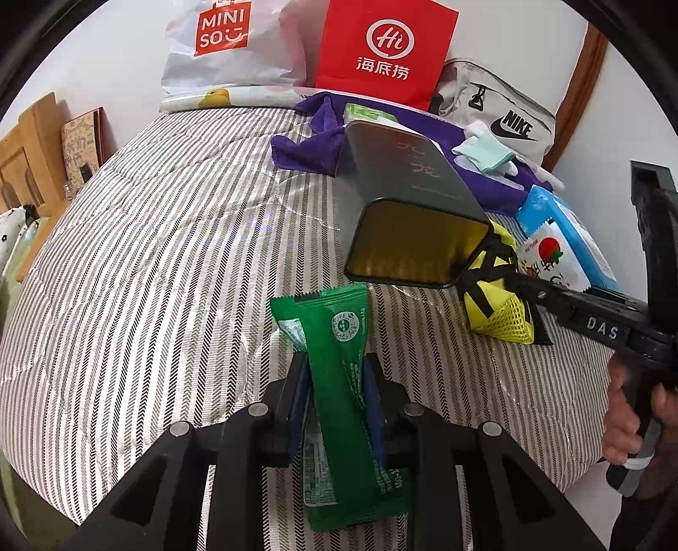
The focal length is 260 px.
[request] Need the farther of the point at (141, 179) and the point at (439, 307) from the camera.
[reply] the point at (141, 179)
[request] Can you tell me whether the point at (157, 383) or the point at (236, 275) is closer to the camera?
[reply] the point at (157, 383)
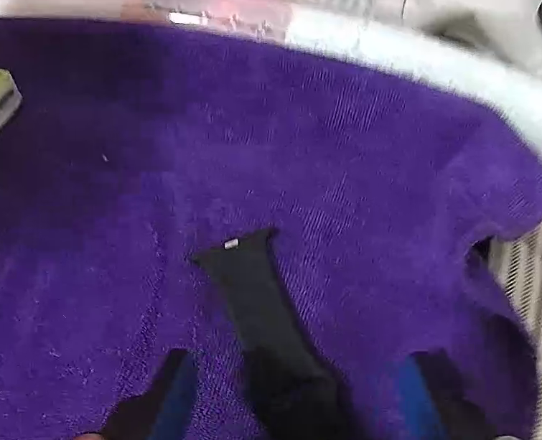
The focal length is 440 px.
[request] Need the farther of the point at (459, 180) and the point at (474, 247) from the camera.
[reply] the point at (459, 180)
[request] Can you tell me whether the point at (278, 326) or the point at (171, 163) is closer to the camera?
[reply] the point at (278, 326)
